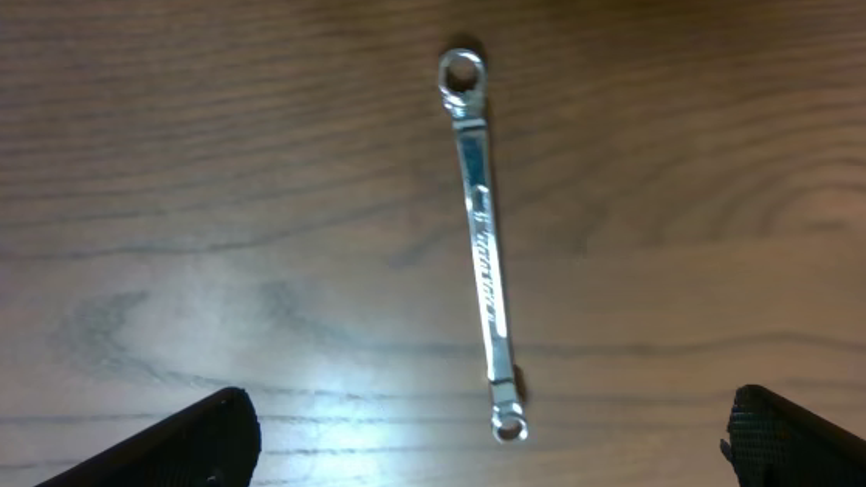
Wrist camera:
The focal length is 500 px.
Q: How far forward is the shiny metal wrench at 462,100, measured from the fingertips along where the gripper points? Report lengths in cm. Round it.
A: 12 cm or so.
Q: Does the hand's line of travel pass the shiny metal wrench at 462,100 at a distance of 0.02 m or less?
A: no
